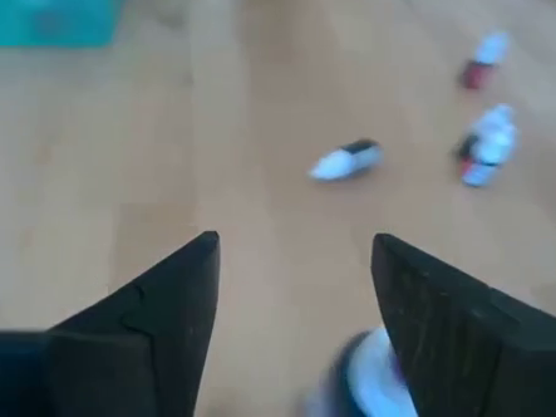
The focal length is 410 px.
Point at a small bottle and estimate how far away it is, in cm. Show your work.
Pixel: (491, 151)
Edges: (465, 183), (511, 125)
Span in pixels = √((511 - 465)² + (183 - 125)²) = 74 px
Physical span ≈ 4.7 cm
Distance from the camera = focal length × physical span / span in pixels = 410 × 4.7 / 74 = 26.0 cm
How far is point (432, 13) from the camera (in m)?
0.445
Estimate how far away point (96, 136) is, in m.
0.283
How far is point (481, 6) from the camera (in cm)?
46.7
